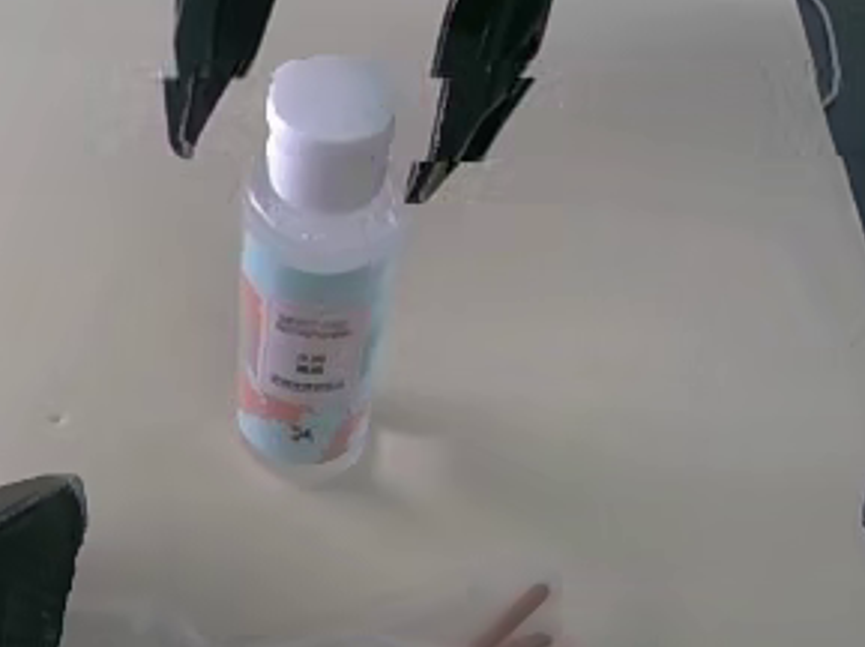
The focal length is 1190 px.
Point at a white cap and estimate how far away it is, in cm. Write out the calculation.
Pixel: (327, 112)
Edge pixels: (330, 58), (330, 211)
Size in pixels = 211 − 58 = 153 px
Real size ≈ 2.6 cm
Depth = focal length × real size ÷ size in pixels = 1190 × 2.6 ÷ 153 = 20.2 cm
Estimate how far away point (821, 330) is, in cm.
31.6
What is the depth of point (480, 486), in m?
0.277
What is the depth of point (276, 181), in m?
0.214
